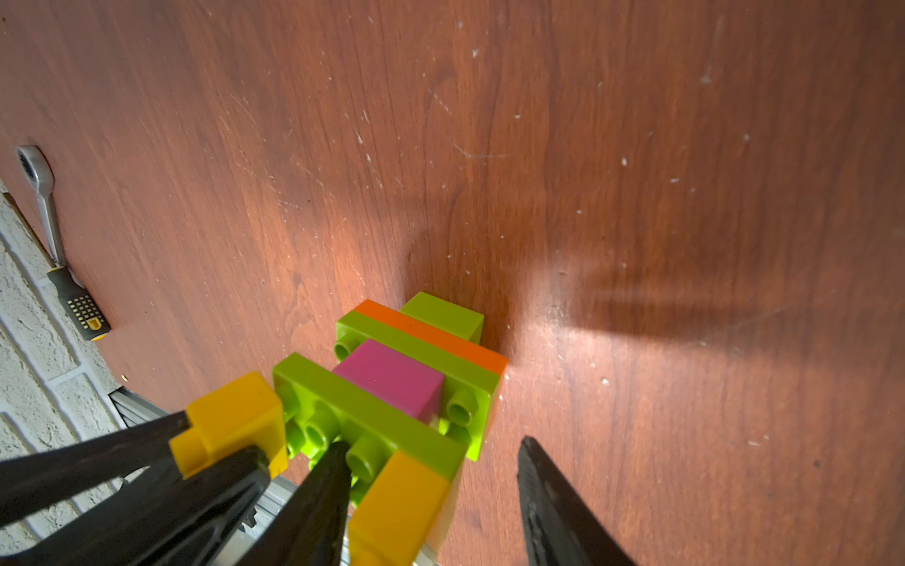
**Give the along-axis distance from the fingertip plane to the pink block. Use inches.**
0.4 in

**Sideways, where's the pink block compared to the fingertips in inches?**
0.4 in to the left

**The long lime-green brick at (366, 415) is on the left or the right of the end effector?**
Left

